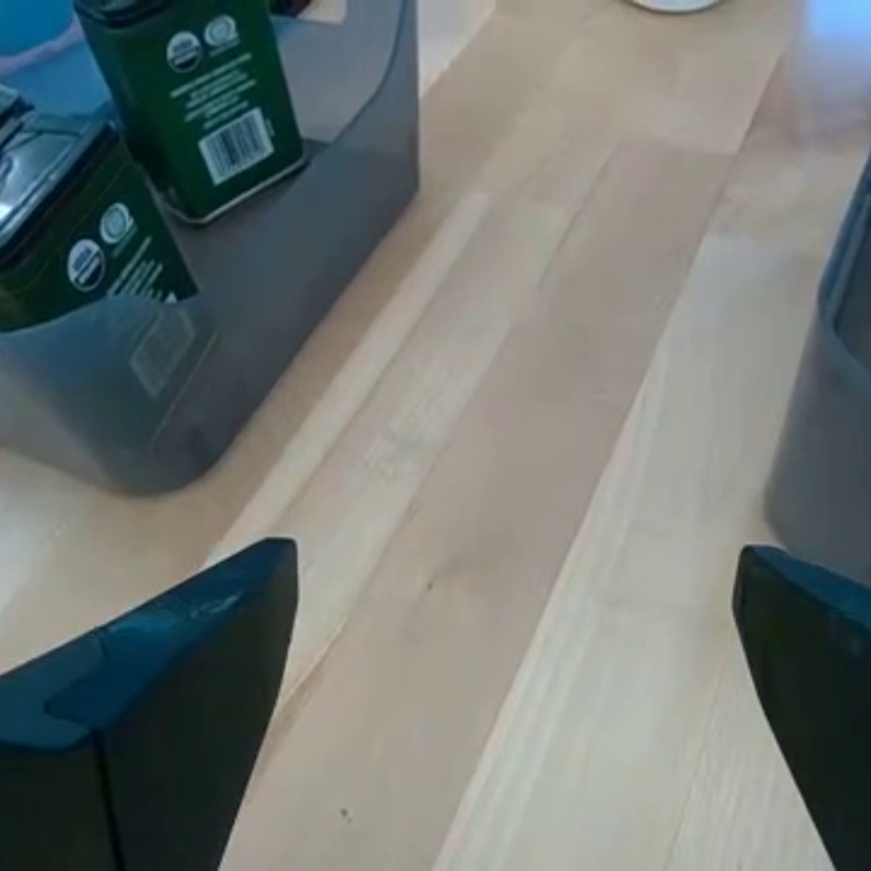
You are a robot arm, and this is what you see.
- Gripper-to-green-lidded herb jar at pixel (42, 238) alignment offset, please.
- 110 mm to the left, 37 mm up.
- The green-lidded herb jar at pixel (42, 238): how far in front of the fingers, along the direction the hand points?
- 102 mm.
